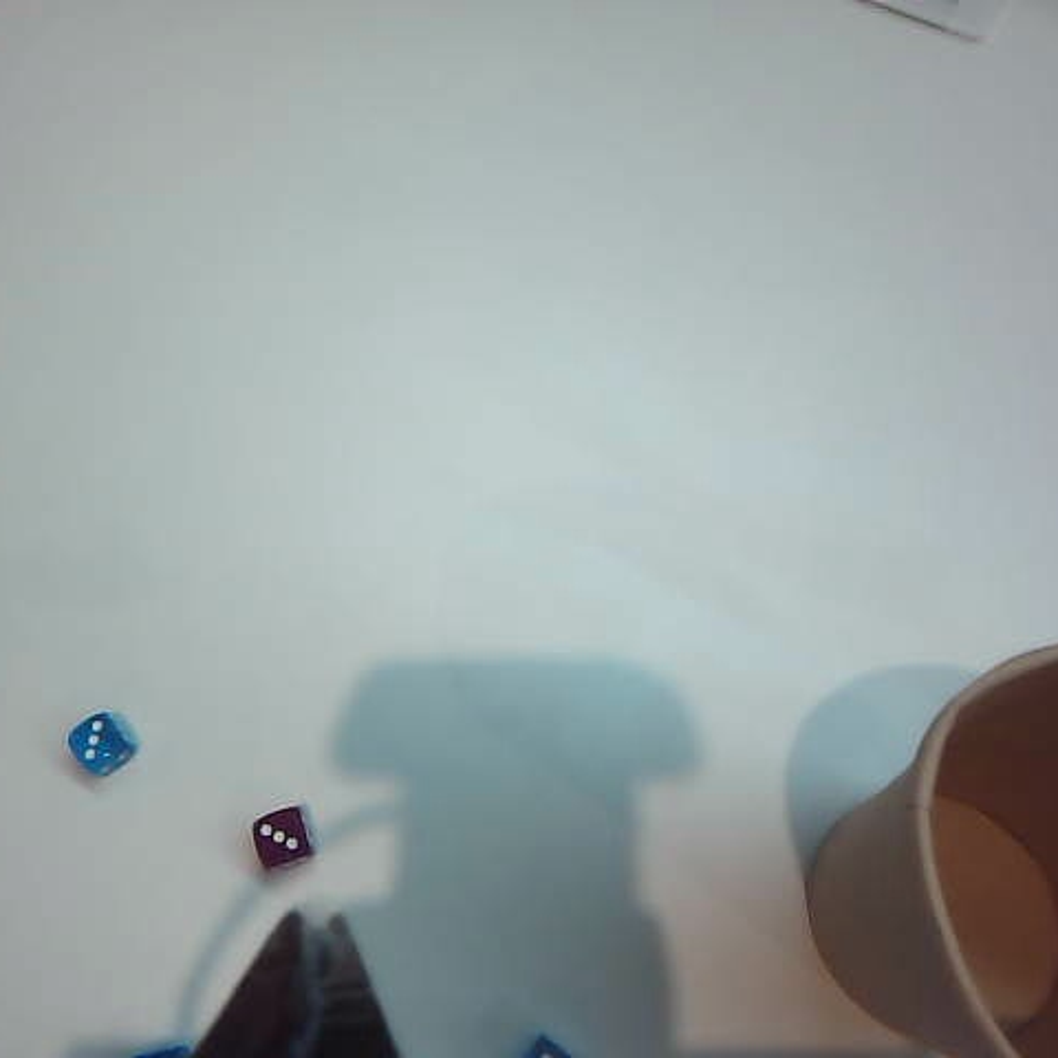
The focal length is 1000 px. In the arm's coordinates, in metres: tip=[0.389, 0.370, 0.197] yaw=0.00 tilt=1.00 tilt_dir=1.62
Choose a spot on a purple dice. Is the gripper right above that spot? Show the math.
Purple dice: pixel (285, 832)
Spot straight below the gripper: (425, 972)
Offset right in the image: about -0.032 m
Offset up in the image: about 0.029 m
Image right, in the arm's axes = (cos(yaw), sin(yaw)) = (cos(0.00), sin(0.00)) = (1.000, 0.000)
Image up, in the arm's axes = (-sin(yaw), cos(yaw)) = (0.000, 1.000)
Move = offset right * image right + offset up * image up = -0.032 * (1.000, 0.000) + 0.029 * (0.000, 1.000) = (-0.032, 0.029) m
Goal = tip + move = (0.389, 0.370) + (-0.032, 0.029) = (0.357, 0.399) m
Distance to move = sqrt((-0.032)^2 + 0.029^2) = 0.043 m
Lined up (within 0.02 m)? 0.043 >= 0.02, so no
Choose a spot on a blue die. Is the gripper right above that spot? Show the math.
Blue die: pixel (102, 739)
Spot straight below the gripper: (425, 972)
Offset right in the image: about -0.079 m
Offset up in the image: about 0.050 m
Image right, in the arm's axes = (cos(yaw), sin(yaw)) = (cos(0.00), sin(0.00)) = (1.000, 0.000)
Image up, in the arm's axes = (-sin(yaw), cos(yaw)) = (0.000, 1.000)
Move = offset right * image right + offset up * image up = -0.079 * (1.000, 0.000) + 0.050 * (0.000, 1.000) = (-0.079, 0.050) m
Goal = tip + move = (0.389, 0.370) + (-0.079, 0.050) = (0.310, 0.420) m
Distance to move = sqrt((-0.079)^2 + 0.050^2) = 0.093 m
Lined up (within 0.02 m)? 0.093 >= 0.02, so no
